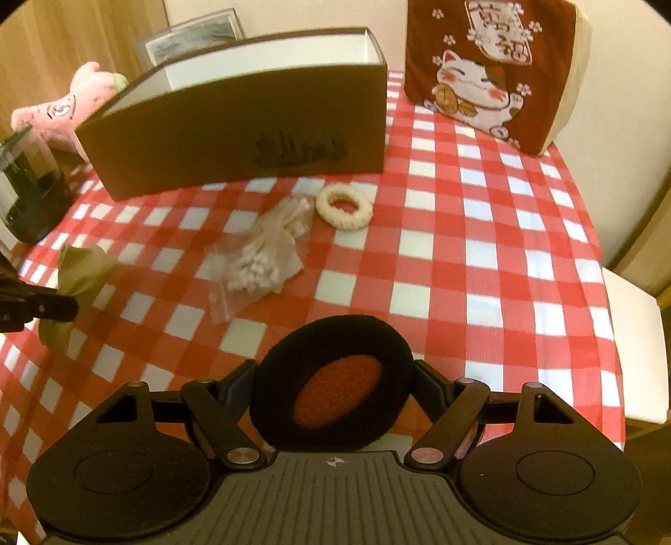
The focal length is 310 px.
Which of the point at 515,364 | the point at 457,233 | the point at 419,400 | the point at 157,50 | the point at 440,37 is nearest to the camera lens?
the point at 419,400

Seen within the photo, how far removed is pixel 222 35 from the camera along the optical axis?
1.500 ft

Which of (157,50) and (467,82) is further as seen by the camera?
(157,50)

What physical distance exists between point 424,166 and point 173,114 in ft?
0.860

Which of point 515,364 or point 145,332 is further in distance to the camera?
point 145,332

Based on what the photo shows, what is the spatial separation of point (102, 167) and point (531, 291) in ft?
1.507

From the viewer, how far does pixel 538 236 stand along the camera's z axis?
24.4 cm

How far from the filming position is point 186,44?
430mm

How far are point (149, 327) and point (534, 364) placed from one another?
288 mm

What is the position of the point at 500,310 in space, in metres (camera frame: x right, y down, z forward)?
(0.122, 0.015, 0.207)

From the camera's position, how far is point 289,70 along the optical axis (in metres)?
0.211

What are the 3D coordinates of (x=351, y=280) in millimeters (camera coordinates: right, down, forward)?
(13, -7, 232)

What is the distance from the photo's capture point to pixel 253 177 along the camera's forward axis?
30.9 centimetres

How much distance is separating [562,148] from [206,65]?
0.735m

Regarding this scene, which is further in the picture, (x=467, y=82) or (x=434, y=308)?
(x=467, y=82)

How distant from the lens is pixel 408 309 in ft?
0.704

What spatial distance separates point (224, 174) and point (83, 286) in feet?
0.613

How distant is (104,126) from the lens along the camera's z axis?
0.763ft

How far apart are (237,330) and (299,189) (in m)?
0.156

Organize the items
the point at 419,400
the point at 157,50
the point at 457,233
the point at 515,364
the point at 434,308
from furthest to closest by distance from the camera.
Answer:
the point at 157,50 > the point at 457,233 > the point at 434,308 > the point at 515,364 > the point at 419,400

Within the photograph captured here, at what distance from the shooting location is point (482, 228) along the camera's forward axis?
10.00 inches

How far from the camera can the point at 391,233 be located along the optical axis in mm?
256

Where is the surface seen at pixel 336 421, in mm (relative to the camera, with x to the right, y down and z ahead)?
(1, 54, 121)
